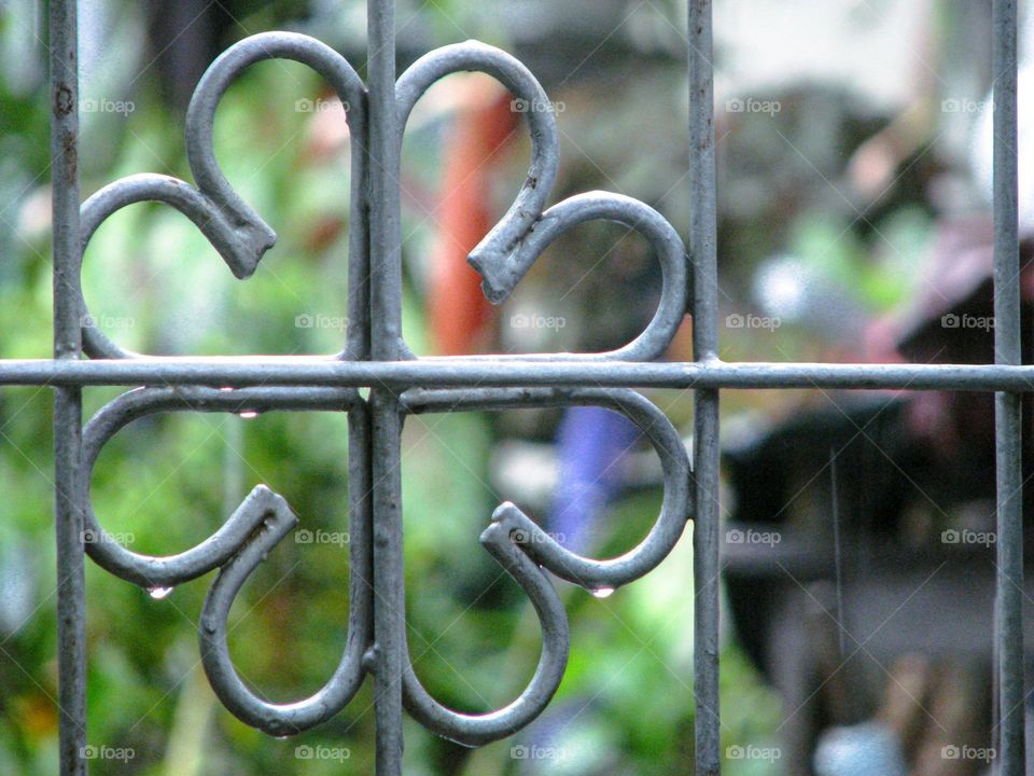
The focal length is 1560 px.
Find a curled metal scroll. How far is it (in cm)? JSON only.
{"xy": [500, 280], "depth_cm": 51.2}
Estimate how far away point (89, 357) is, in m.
0.522
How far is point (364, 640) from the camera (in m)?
0.519
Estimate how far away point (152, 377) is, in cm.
50.9
